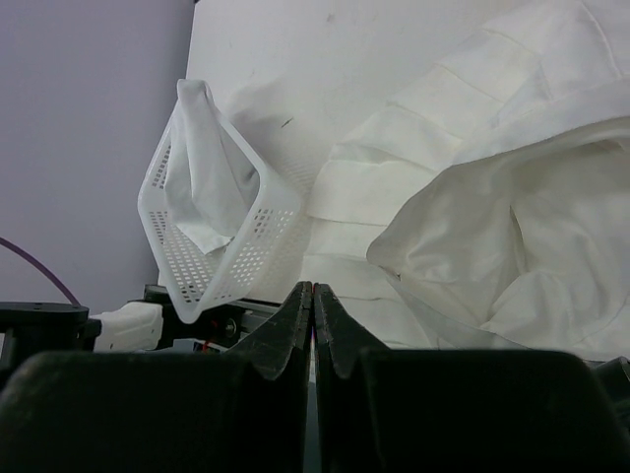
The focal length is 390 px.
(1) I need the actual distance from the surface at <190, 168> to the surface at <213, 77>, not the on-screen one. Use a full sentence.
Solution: Between the surface at <190, 168> and the surface at <213, 77>, the distance is 15.0 inches.
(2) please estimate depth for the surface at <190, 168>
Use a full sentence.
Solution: The estimated depth of the surface at <190, 168> from the camera is 21.8 inches.
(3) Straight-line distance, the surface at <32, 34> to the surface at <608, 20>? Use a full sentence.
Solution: The distance of the surface at <32, 34> from the surface at <608, 20> is about 37.2 inches.
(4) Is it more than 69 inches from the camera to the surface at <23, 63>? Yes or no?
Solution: no
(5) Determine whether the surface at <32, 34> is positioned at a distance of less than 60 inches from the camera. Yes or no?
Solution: yes
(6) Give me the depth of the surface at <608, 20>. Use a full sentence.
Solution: Measured from the camera, the surface at <608, 20> is 9.3 inches away.
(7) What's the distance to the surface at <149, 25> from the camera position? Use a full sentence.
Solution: Along the camera's viewing axis, the surface at <149, 25> is 36.8 inches out.
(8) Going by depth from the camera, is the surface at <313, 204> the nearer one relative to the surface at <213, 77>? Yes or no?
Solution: yes
